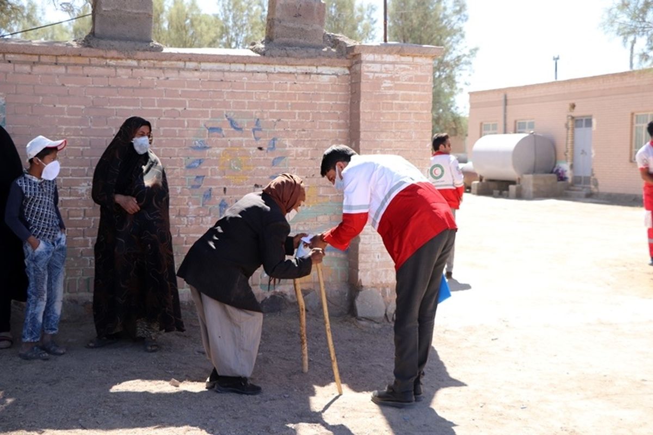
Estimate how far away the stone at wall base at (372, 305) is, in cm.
657.4
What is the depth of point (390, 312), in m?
6.637
